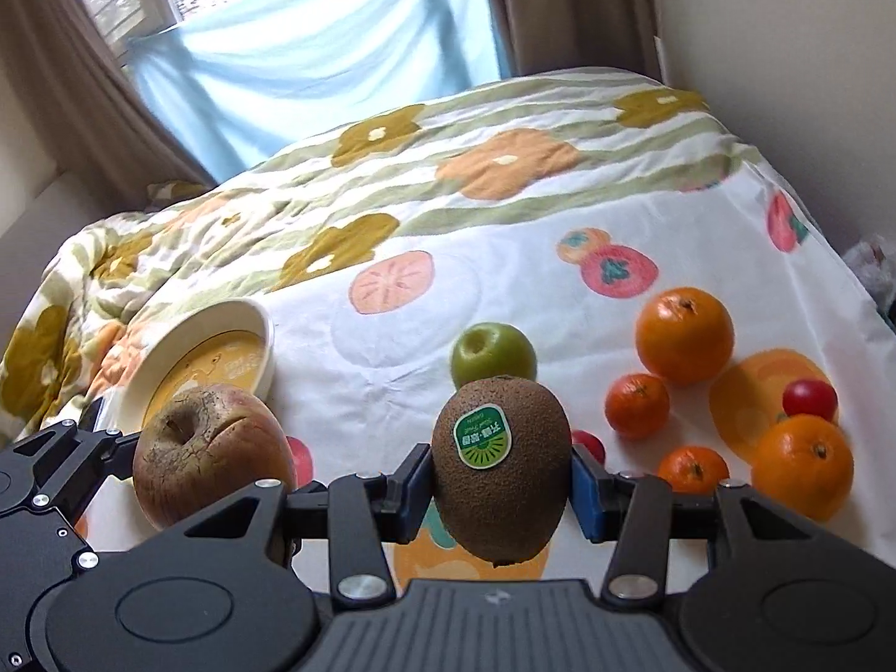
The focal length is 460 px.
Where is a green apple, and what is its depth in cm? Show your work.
Position in the image: (493, 354)
Opposite edges: (450, 358), (534, 348)
Size in the image = sqrt((534 - 450)^2 + (358 - 348)^2) = 85 px
Physical size: about 4.9 cm
Distance = focal length * physical size / size in the image = 460 * 4.9 / 85 = 26.5 cm
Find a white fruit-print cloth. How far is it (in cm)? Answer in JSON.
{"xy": [521, 274], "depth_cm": 36.9}
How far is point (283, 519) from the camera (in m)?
0.079
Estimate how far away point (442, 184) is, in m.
0.862
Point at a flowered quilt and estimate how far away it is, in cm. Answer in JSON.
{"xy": [367, 169], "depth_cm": 101.0}
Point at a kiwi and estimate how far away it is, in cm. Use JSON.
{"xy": [502, 469], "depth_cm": 12.1}
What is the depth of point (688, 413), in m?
0.255
